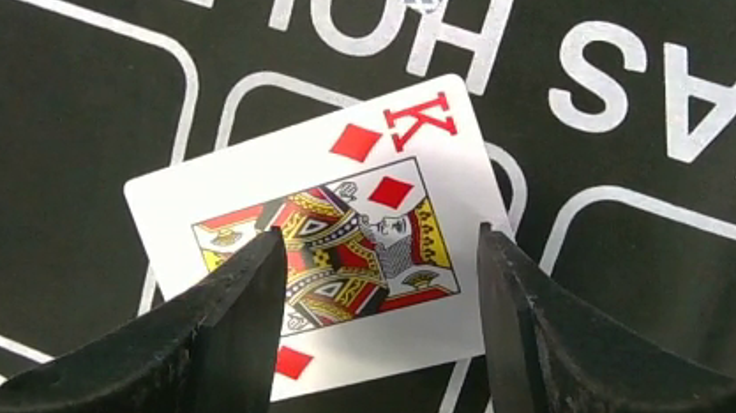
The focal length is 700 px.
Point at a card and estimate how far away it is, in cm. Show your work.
Location: (378, 189)
Edge pixels: (291, 128), (374, 378)
Apparent size = √((374 − 291)² + (378 − 128)²) = 263 px
Physical size ≈ 6.2 cm
Depth = focal length × physical size ÷ apparent size = 700 × 6.2 ÷ 263 = 16.5 cm
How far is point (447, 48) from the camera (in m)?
0.147
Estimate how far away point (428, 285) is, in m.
0.157
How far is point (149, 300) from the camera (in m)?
0.173
